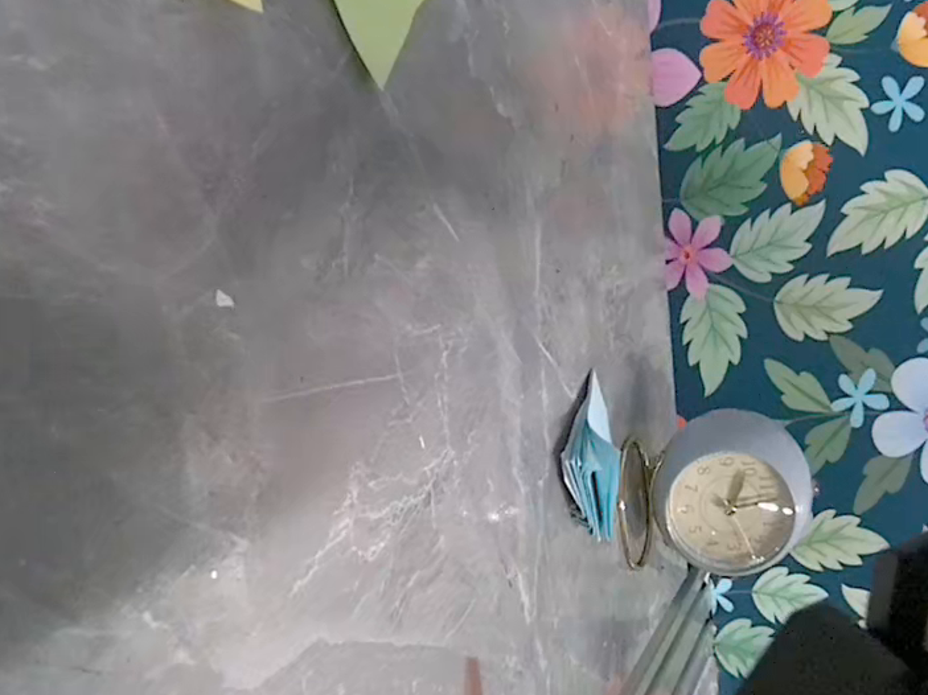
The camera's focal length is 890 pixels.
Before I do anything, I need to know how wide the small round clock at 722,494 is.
9.0 cm or so.
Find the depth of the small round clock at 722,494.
About 49.5 cm.
